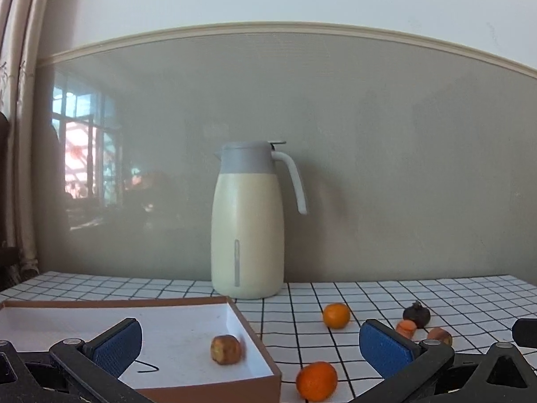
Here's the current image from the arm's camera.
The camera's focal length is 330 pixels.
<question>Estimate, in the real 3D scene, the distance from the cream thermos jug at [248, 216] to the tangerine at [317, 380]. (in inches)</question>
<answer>13.1 inches</answer>
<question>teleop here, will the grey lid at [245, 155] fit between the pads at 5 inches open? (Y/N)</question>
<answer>Y</answer>
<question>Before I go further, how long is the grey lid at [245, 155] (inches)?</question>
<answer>3.5 inches</answer>
